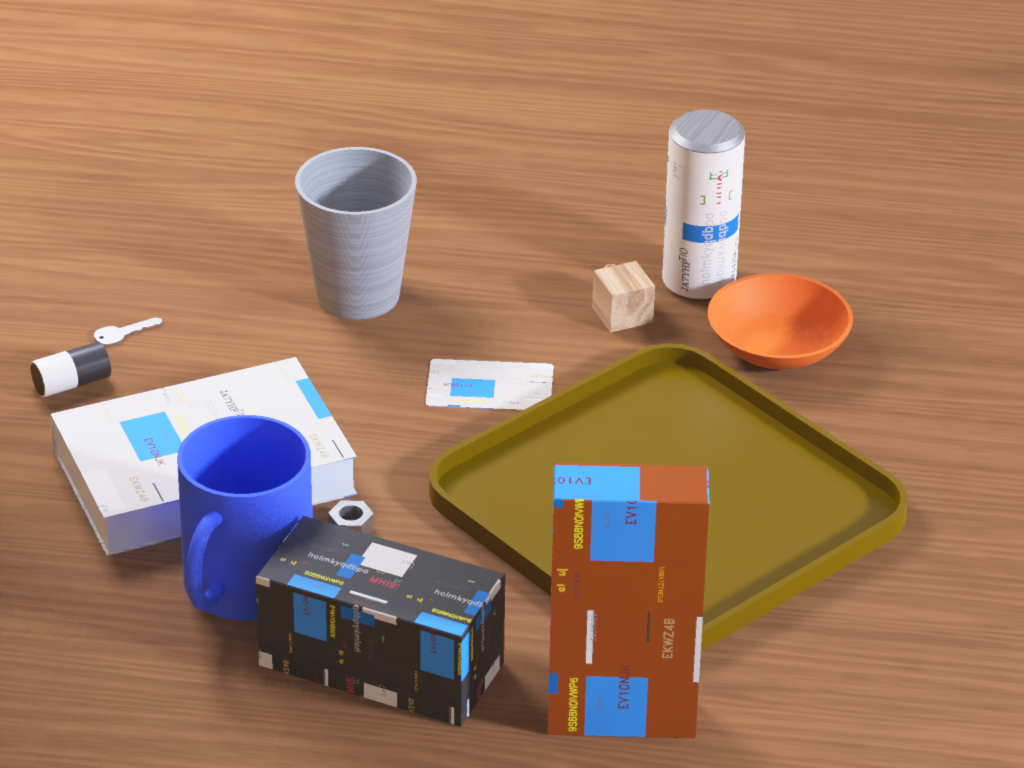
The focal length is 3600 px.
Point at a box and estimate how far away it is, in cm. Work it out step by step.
Position in the image: (627, 599)
Endpoints: (551, 598), (703, 602)
Size in pixels = sqrt((703 - 551)**2 + (602 - 598)**2) = 152 px
Real size ~ 9.1 cm
Depth = focal length * real size / size in pixels = 3600 * 9.1 / 152 = 215.5 cm
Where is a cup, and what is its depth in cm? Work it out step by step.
Position in the image: (356, 227)
Endpoints: (355, 147), (355, 318)
Size in pixels = 318 - 147 = 171 px
Real size ~ 12.2 cm
Depth = focal length * real size / size in pixels = 3600 * 12.2 / 171 = 256.8 cm
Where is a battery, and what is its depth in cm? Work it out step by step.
Position in the image: (70, 369)
Endpoints: (33, 380), (108, 357)
Size in pixels = sqrt((108 - 33)**2 + (380 - 357)**2) = 78 px
Real size ~ 5.4 cm
Depth = focal length * real size / size in pixels = 3600 * 5.4 / 78 = 249.2 cm
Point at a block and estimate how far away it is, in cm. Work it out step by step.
Position in the image: (623, 296)
Endpoints: (616, 265), (630, 327)
Size in pixels = sqrt((630 - 616)**2 + (327 - 265)**2) = 64 px
Real size ~ 4.6 cm
Depth = focal length * real size / size in pixels = 3600 * 4.6 / 64 = 258.8 cm
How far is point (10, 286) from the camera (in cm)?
259.1
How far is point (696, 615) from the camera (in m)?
2.16
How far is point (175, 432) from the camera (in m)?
2.40
